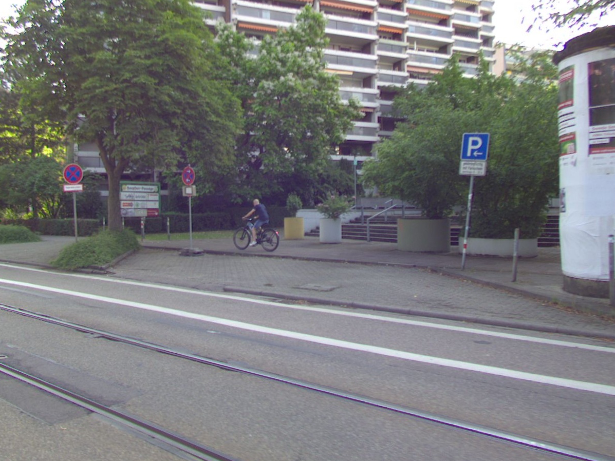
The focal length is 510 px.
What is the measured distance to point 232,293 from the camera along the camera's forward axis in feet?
33.4

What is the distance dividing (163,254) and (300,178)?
15.0 m

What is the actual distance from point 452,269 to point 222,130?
28.2 feet

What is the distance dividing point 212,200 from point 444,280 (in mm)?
23139

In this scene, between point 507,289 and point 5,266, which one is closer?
point 507,289

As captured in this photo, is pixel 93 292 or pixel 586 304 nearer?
pixel 586 304

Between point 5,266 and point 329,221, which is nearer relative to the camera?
point 5,266

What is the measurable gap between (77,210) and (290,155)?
48.6ft

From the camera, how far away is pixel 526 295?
9.54m

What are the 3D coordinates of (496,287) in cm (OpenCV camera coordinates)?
(364, 106, 1056)

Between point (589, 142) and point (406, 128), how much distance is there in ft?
122

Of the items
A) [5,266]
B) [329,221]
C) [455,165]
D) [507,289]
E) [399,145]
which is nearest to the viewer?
[507,289]

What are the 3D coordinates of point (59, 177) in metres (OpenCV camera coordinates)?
(-14.91, -3.08, 29.34)

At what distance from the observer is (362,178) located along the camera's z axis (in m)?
33.1

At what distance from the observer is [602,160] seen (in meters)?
12.2

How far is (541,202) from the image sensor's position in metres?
14.3

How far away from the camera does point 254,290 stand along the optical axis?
33.9 ft

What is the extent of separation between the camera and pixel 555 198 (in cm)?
1511

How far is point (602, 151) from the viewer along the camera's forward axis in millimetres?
12291

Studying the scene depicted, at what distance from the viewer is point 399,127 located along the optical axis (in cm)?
5014

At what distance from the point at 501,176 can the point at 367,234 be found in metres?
6.50

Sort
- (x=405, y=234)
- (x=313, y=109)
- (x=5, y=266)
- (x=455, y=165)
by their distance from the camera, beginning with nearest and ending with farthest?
(x=455, y=165)
(x=5, y=266)
(x=405, y=234)
(x=313, y=109)

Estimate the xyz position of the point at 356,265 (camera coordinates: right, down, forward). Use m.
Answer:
(1.28, 0.91, 14.21)
